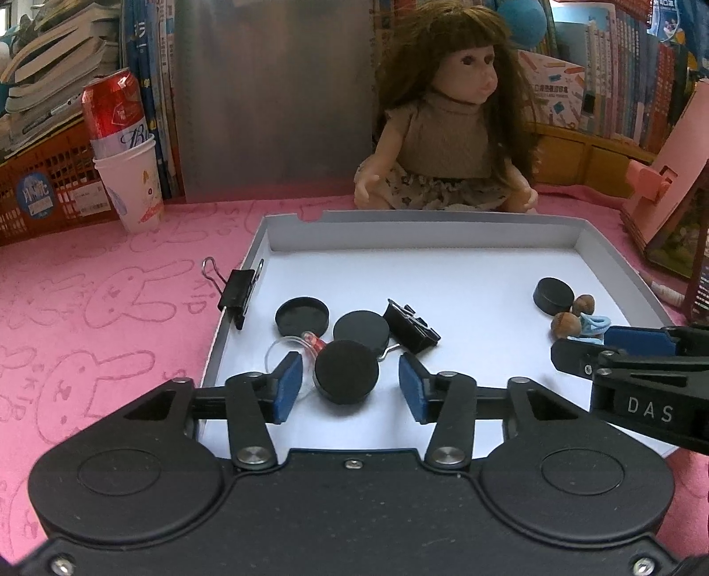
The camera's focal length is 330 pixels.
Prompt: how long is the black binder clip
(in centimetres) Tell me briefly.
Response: I make the black binder clip about 3.5 centimeters.

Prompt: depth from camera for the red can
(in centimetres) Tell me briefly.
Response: Estimated at 22.6 centimeters.

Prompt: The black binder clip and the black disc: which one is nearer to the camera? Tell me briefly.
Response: The black disc is nearer the lens.

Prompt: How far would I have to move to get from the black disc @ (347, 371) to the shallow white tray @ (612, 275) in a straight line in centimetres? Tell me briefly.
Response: Somewhere around 24.6 centimeters.

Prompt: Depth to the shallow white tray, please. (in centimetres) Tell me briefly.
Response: It's 22.6 centimeters away.

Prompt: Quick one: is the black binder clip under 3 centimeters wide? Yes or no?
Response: Yes.

